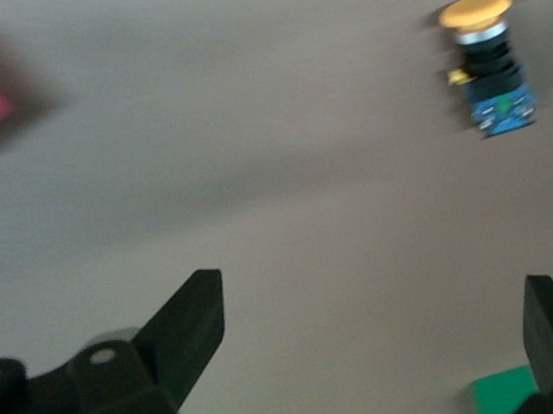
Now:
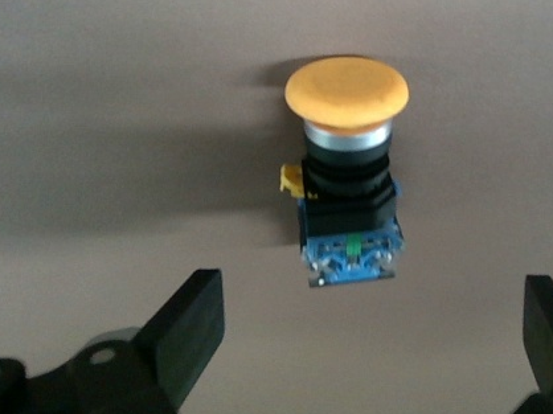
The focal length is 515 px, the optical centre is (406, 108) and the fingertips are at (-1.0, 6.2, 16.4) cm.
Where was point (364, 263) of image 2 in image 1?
[513, 117]
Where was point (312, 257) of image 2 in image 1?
[480, 118]
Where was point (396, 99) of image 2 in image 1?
[502, 4]
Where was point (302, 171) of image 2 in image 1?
[461, 67]
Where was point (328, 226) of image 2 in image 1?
[482, 94]
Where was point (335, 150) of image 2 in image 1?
[474, 42]
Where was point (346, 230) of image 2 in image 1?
[493, 94]
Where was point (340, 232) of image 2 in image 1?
[490, 96]
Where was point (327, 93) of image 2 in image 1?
[463, 10]
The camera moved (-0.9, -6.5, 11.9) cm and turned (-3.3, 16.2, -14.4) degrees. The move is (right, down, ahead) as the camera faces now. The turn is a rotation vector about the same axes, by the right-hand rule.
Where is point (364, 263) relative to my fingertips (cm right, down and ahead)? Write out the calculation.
In image 1: (513, 117)
Lens distortion: small
Corrected for the turn = (513, 117) rotated by (3.3, -16.2, 14.4) degrees = (365, 95)
Disparity in y = 95 − 263 = -168 px
Pixels from centre = 95 − 108 = -13 px
Depth = (focal length × move down − pixels from centre × move ahead) / disparity = (515 × (-6.5) − (-13) × 11.9) / (-168) = (-3347.5 − (-154.7)) / (-168) = -3192.8 / (-168) = 19.0 cm
Right of the camera = (x − centre x) × depth / focal length = (364 − 406) × 19.0 / 515 = -1.5 cm
Down from the camera = (y − centre y) × depth / focal length = (263 − 108) × 19.0 / 515 = 5.7 cm
Offset = (right, down, depth) − fingertips = (-1.5, 5.7, 19.0) − (-1.0, 6.2, 16.4) = (-0.5, -0.5, 2.6) cm
Between the fingers? no
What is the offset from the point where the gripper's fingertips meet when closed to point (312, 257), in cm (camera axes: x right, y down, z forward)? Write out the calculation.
In image 1: (480, 118)
Lens distortion: small
Corrected for the turn = (480, 118) rotated by (3.3, -16.2, 14.4) degrees = (334, 88)
Disparity in y = 88 − 257 = -169 px
Pixels from centre = 88 − 108 = -20 px
Depth = (focal length × move down − pixels from centre × move ahead) / disparity = (515 × (-6.5) − (-20) × 11.9) / (-169) = (-3347.5 − (-238)) / (-169) = -3109.5 / (-169) = 18.4 cm
Right of the camera = (x − centre x) × depth / focal length = (312 − 406) × 18.4 / 515 = -3.4 cm
Down from the camera = (y − centre y) × depth / focal length = (257 − 108) × 18.4 / 515 = 5.3 cm
Offset = (right, down, depth) − fingertips = (-3.4, 5.3, 18.4) − (-1.0, 6.2, 16.4) = (-2.4, -0.9, 2.0) cm
Between the fingers? no
